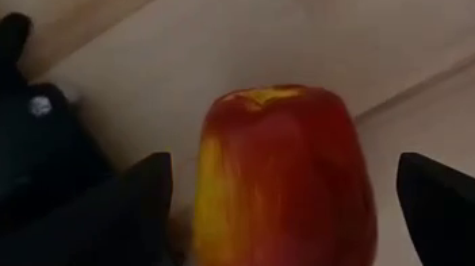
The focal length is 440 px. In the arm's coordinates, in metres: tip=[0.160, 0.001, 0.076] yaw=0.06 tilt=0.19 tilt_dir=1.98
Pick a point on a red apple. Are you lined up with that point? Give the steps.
Red apple: at (282, 199)
Going straight down, the gripper lands at: (291, 152)
Offset right in the image ≈ -0.003 m
Offset up in the image ≈ -0.013 m
Image right, in the arm's axes = (cos(yaw), sin(yaw)) = (cos(0.06), sin(0.06)) = (0.998, 0.060)
Image up, in the arm's axes = (-sin(yaw), cos(yaw)) = (-0.060, 0.998)
Move = offset right × image right + offset up × image up = -0.003 × (0.998, 0.060) + (-0.013) × (-0.060, 0.998) = (-0.002, -0.013) m
Target = tip + move = (0.160, 0.001) + (-0.002, -0.013) = (0.158, -0.012) m
Length of the move = √((-0.002)² + (-0.013)²) = 0.013 m
Lined up (within 0.02 m)? 0.013 < 0.02, so yes
